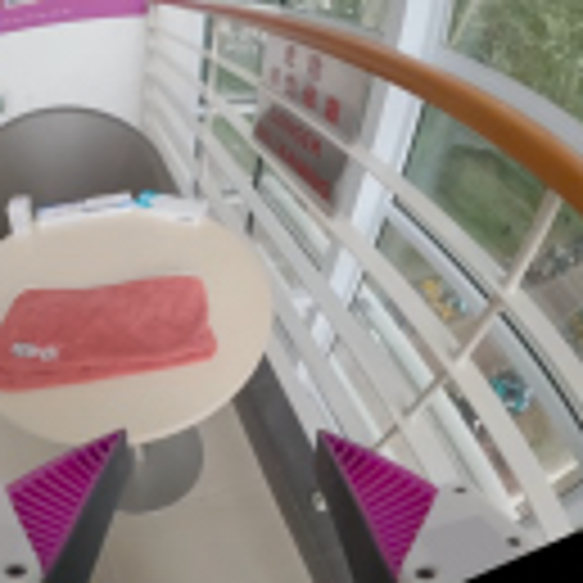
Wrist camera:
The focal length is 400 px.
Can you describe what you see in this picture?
A folded reddish cloth lies on a round, pale table beside a white railing with a brown handrail, with a dark chair behind the table and large windows looking outside.

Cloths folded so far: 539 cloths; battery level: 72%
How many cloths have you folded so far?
I have folded 539 cloths so far.

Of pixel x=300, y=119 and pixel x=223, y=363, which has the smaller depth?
pixel x=223, y=363

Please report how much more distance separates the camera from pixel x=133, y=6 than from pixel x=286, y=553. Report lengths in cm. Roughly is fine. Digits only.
74

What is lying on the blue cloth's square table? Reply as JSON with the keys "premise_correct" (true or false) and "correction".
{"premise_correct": false, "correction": "The cloth is reddish rather than blue, and the table it lies on has a rounded top rather than a square one."}

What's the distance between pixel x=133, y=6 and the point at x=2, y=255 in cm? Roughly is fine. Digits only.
205

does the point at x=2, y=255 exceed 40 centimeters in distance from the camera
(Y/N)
Y

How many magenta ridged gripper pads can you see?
Two pads

